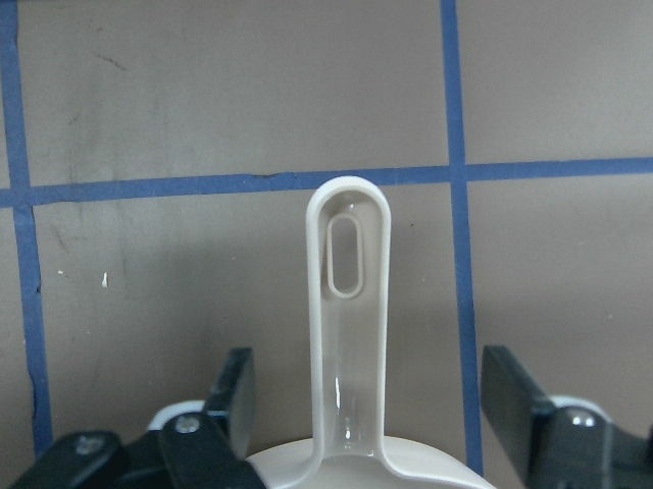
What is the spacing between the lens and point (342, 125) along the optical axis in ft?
0.880

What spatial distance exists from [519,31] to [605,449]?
0.255m

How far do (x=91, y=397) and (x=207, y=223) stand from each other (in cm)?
11.3

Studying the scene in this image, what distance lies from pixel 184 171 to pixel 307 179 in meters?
0.067

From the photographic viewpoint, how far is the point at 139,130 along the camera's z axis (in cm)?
25.8

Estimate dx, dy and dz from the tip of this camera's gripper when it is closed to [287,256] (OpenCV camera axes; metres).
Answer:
(-0.038, -0.031, 0.107)

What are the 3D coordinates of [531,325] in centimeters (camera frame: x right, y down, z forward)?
(11.5, 4.8, 28.0)

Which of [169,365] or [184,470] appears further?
[169,365]

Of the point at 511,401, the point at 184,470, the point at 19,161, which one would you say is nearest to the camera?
the point at 184,470

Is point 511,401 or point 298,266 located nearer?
point 511,401

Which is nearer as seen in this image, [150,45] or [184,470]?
[184,470]

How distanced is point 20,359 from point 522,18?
33.9 cm

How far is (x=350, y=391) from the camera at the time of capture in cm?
26.9

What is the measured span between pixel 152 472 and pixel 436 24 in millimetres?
265

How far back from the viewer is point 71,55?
254mm

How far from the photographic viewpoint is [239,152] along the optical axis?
26.3 centimetres

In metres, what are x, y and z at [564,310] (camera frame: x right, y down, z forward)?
(0.136, 0.040, 0.281)

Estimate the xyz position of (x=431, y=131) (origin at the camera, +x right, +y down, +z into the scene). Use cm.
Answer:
(5.5, -6.4, 27.3)

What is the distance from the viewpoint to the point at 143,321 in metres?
0.259

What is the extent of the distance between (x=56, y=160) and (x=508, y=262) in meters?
0.257

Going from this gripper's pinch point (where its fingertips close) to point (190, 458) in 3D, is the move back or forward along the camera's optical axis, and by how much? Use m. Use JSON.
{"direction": "back", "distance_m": 0.071}

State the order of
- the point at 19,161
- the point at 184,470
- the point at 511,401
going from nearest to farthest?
the point at 184,470, the point at 511,401, the point at 19,161

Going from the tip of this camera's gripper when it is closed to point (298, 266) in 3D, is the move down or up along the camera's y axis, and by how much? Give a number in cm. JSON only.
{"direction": "up", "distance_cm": 2.6}

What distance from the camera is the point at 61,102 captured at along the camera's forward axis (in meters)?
0.254

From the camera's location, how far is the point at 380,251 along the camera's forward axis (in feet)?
0.888

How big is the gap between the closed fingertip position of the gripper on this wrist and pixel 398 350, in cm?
11.8

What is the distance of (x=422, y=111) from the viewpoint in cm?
27.3
